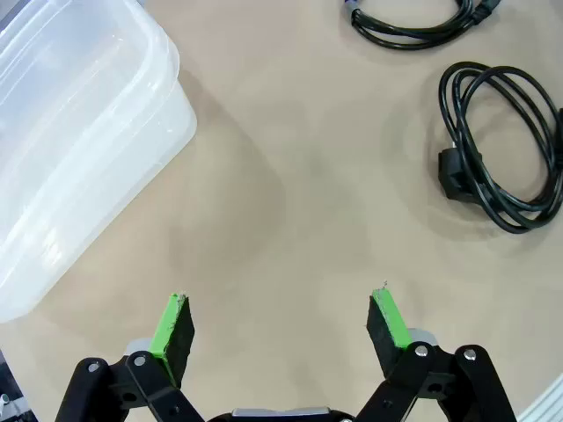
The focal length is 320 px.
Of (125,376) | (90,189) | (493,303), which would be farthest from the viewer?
(493,303)

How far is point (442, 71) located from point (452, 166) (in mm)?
101

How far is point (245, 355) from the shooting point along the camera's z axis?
237mm

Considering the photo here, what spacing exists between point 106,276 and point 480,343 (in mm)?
333

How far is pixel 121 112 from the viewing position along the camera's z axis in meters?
0.15

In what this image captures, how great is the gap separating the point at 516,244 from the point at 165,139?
293 millimetres

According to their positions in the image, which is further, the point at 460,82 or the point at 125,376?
the point at 460,82

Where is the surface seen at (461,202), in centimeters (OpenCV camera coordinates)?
(14.6, -1.1, 23.0)

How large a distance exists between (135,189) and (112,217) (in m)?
0.04

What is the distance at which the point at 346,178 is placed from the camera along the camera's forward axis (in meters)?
0.24

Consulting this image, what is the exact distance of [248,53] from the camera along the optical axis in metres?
0.26

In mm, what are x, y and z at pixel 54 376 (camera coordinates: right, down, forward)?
(-248, 177, 255)

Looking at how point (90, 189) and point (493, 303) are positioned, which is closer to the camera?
point (90, 189)

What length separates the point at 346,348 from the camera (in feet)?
0.75

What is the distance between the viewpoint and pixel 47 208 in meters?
0.15

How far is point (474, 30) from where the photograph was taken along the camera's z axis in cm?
24.2

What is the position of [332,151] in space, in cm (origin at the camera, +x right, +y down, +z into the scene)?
(4.0, -5.1, 24.6)

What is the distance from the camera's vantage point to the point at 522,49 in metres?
0.23

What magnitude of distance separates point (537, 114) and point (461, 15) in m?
0.12

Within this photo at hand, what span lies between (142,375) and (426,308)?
21.2cm

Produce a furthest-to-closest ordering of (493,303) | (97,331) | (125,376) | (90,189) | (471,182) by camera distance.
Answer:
(97,331) → (493,303) → (471,182) → (90,189) → (125,376)

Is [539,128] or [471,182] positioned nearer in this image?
[471,182]

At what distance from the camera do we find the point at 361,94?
0.25 meters
